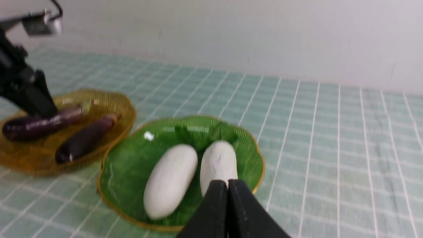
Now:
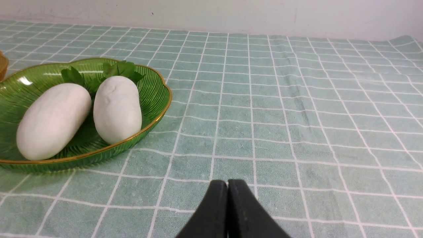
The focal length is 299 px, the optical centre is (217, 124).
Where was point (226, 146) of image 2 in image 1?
[311, 227]
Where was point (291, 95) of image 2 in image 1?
[381, 170]
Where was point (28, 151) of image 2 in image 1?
[152, 212]
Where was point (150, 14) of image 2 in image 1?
[246, 61]
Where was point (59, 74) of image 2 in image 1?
[173, 129]
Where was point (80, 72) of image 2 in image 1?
[189, 128]
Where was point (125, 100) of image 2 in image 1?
[227, 174]
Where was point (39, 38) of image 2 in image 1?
[153, 80]
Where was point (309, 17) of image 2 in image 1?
[408, 75]
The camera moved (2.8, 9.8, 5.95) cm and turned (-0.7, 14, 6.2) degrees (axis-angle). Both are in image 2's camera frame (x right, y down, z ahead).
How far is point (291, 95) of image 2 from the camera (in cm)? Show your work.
Same point in image 1: (381, 170)
Lens distortion: small
Without the rotation = (381, 170) rotated by (0.7, -14, -6.2) degrees = (299, 150)
Disparity in y = 150 - 95 = 55 px
Pixels from centre = 150 - 124 = 26 px
Depth = (focal length * move down - pixels from centre * move ahead) / disparity = (299 * 9.8 - 26 * 5.95) / 55 = (2930.2 - 154.7) / 55 = 2775.5 / 55 = 50.5 cm
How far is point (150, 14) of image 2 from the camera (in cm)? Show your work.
Same point in image 1: (246, 61)
Lens distortion: small
Without the rotation = (246, 61) rotated by (0.7, -14, -6.2) degrees = (165, 58)
Disparity in y = 58 - 14 = 44 px
Pixels from centre = 58 - 124 = -66 px
Depth = (focal length * move down - pixels from centre * move ahead) / disparity = (299 * 9.8 - (-66) * 5.95) / 44 = (2930.2 - (-392.7)) / 44 = 3322.9 / 44 = 75.5 cm
